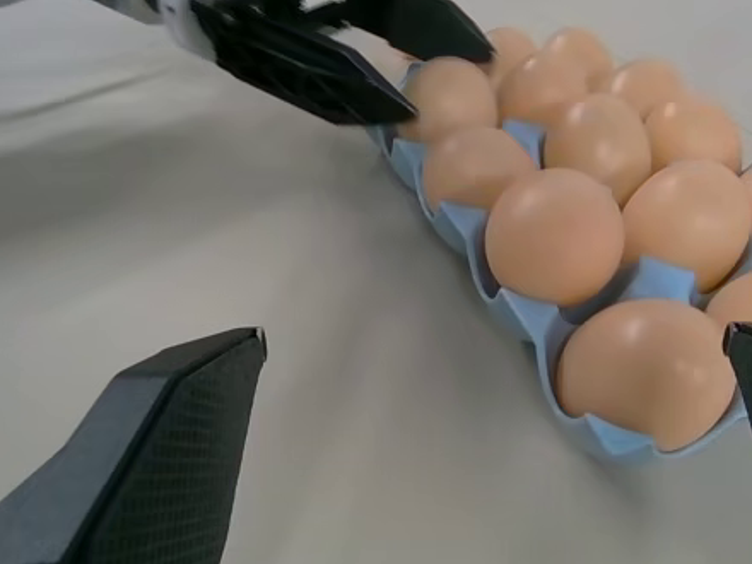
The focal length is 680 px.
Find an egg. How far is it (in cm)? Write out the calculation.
Position in the image: (643, 366)
Edge pixels: (569, 337), (730, 398)
Size in the image = √((730 − 569)² + (398 − 337)²) = 172 px
Actual size ≈ 4.4 cm
Distance from the camera = focal length × actual size ÷ size in the image = 680 × 4.4 ÷ 172 = 17.4 cm
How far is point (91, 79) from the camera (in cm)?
35.0
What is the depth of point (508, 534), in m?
0.170
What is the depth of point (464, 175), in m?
0.230
